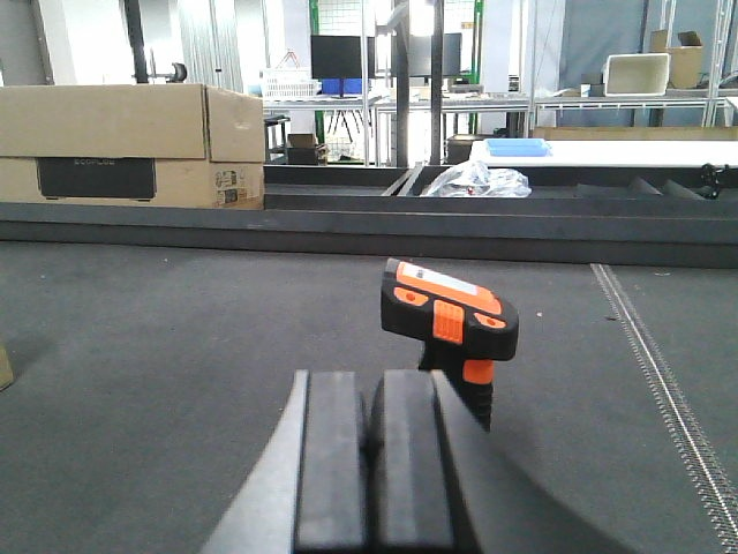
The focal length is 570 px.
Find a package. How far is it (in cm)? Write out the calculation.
Position in the image: (469, 179)
Edges: (436, 178), (526, 178)
Apparent size = 526 - 436 = 90 px
True size ~ 27.0 cm
Distance from the camera = focal length * true size / apparent size = 570 * 27.0 / 90 = 171.0 cm
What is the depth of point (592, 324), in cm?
73.2
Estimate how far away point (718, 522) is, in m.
0.423
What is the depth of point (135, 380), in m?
0.636
